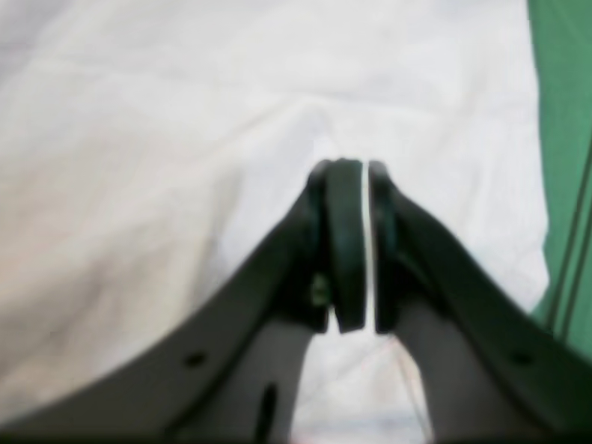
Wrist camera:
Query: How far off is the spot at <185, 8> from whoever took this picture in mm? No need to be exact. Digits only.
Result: 195
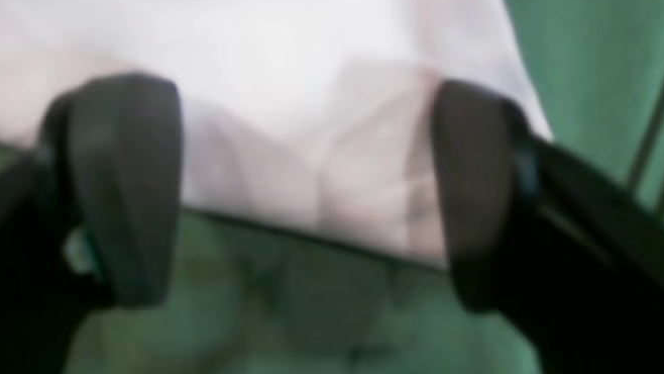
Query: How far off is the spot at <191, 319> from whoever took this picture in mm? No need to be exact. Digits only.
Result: 136
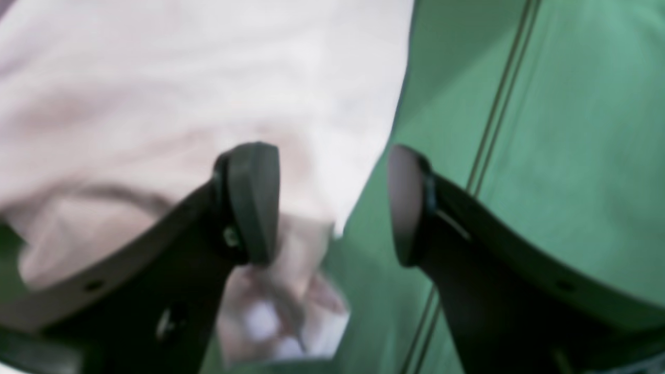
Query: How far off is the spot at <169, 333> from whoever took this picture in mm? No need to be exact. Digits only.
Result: 66
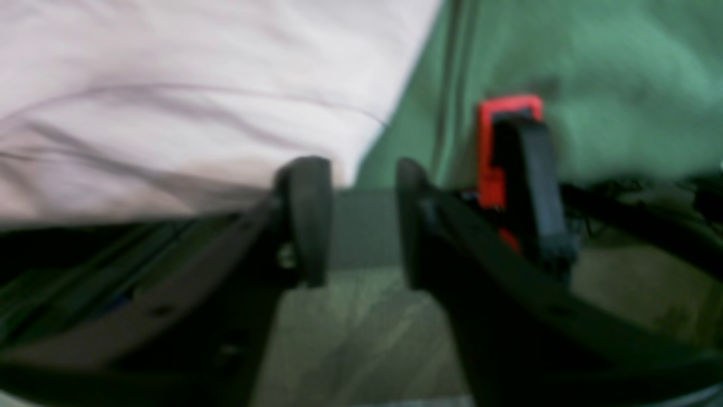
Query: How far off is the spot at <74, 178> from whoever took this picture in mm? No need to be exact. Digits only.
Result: 144
